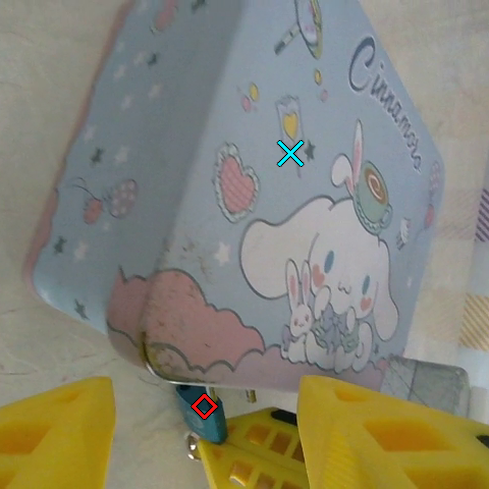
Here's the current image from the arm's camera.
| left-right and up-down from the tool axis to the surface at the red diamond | left: 0mm, down: 72mm |
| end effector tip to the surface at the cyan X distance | 70mm |
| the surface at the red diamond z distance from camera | 179mm |
